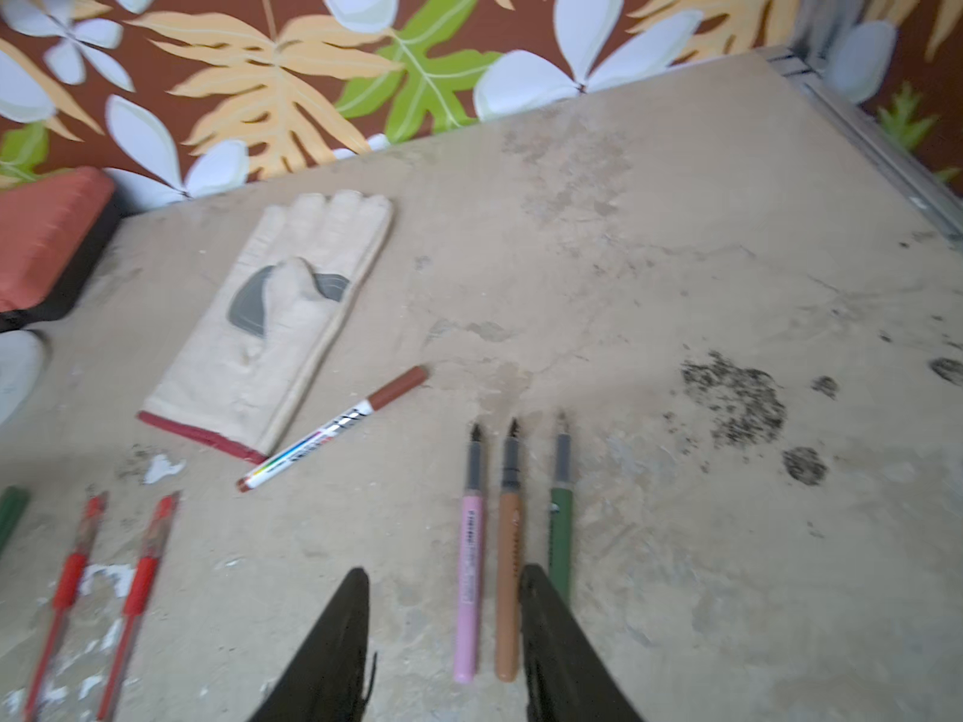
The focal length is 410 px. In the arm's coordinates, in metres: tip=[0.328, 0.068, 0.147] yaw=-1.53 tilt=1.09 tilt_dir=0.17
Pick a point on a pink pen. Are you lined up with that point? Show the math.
Pink pen: pixel (470, 502)
Where the gripper would land if it went straight down: (501, 627)
Gap right in the image: about -0.010 m
Gap up in the image: about 0.054 m
Image right, in the arm's axes = (cos(yaw), sin(yaw)) = (cos(-1.53), sin(-1.53)) = (0.041, -0.999)
Image up, in the arm's axes = (-sin(yaw), cos(yaw)) = (0.999, 0.041)
Move = gap right * image right + gap up * image up = -0.010 * (0.041, -0.999) + 0.054 * (0.999, 0.041) = (0.054, 0.012) m
Goal = tip + move = (0.328, 0.068) + (0.054, 0.012) = (0.382, 0.080) m
Distance to move = sqrt(0.054^2 + 0.012^2) = 0.055 m
Lined up (within 0.02 m)? 0.055 >= 0.02, so no
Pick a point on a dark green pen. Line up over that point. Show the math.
Dark green pen: pixel (563, 490)
Where the gripper would land if it went straight down: (501, 627)
Gap right in the image: about 0.040 m
Gap up in the image: about 0.058 m
Image right, in the arm's axes = (cos(yaw), sin(yaw)) = (cos(-1.53), sin(-1.53)) = (0.041, -0.999)
Image up, in the arm's axes = (-sin(yaw), cos(yaw)) = (0.999, 0.041)
Move = gap right * image right + gap up * image up = 0.040 * (0.041, -0.999) + 0.058 * (0.999, 0.041) = (0.060, -0.038) m
Goal = tip + move = (0.328, 0.068) + (0.060, -0.038) = (0.388, 0.030) m
Distance to move = sqrt(0.060^2 + (-0.038)^2) = 0.071 m
Lined up before the move (within 0.02 m)? 0.071 >= 0.02, so no
